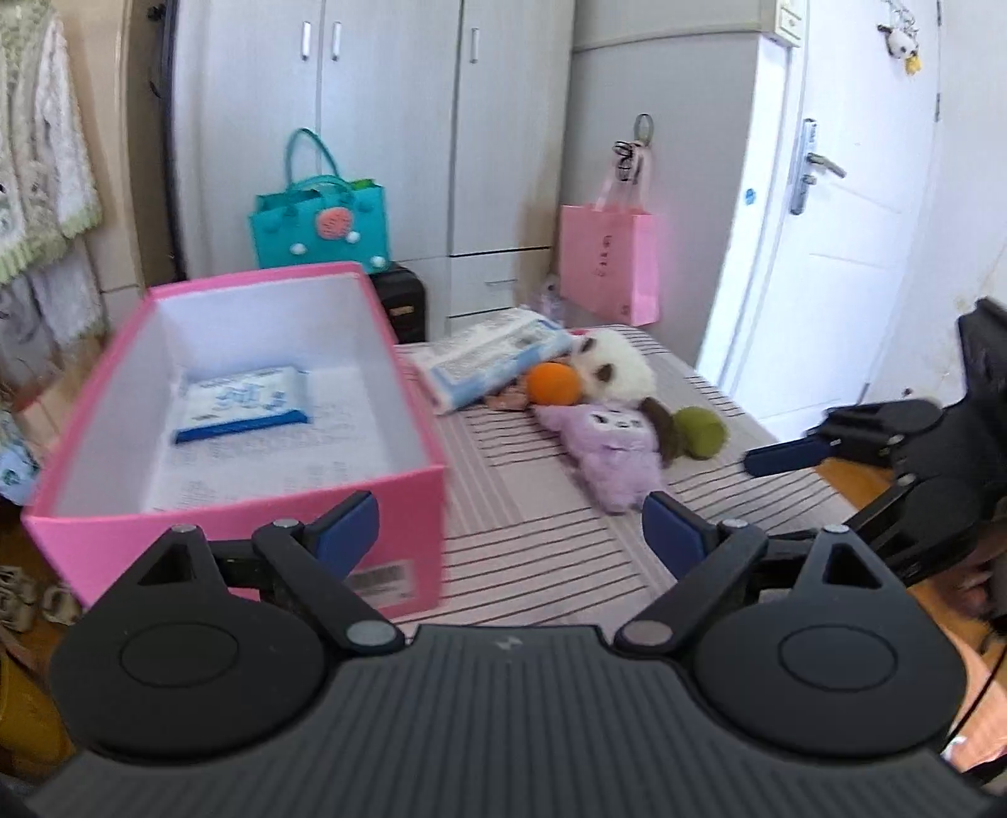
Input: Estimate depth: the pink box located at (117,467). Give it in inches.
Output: 8.9 in.
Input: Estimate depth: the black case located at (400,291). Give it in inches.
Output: 40.4 in.
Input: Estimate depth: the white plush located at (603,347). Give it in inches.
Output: 15.6 in.
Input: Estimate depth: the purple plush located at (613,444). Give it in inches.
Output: 13.3 in.
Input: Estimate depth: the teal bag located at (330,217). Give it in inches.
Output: 34.2 in.
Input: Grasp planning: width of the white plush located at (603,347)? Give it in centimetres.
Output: 5.8 cm.
